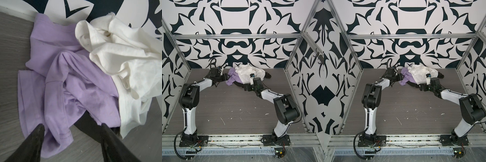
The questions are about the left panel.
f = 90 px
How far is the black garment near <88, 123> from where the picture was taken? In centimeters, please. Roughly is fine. 18
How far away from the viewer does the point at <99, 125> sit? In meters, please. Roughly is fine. 0.18
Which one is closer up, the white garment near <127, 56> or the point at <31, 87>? point at <31, 87>
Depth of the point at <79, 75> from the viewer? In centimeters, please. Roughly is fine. 17
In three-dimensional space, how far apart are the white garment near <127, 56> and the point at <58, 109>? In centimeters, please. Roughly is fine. 16
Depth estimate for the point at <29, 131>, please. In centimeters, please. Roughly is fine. 13
